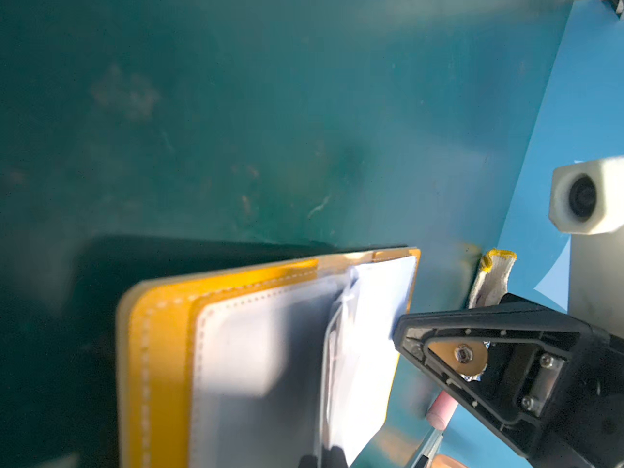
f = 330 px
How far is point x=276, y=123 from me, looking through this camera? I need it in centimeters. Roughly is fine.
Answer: 8
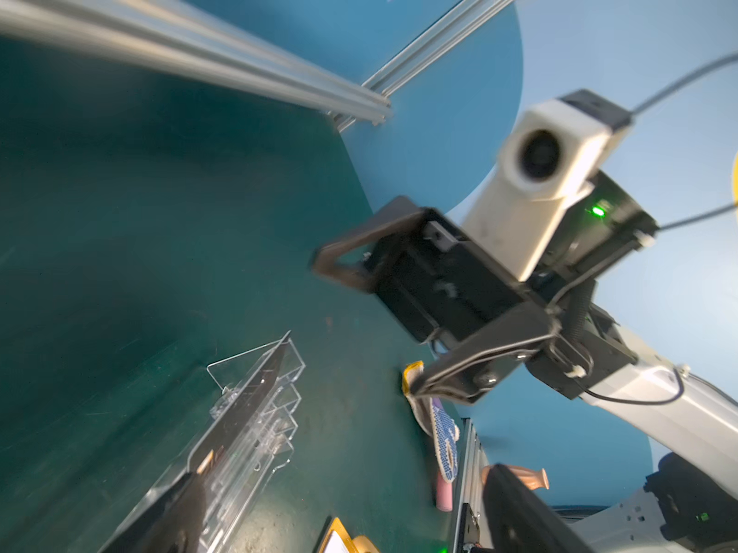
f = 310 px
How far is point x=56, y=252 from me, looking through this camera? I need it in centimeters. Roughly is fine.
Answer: 18
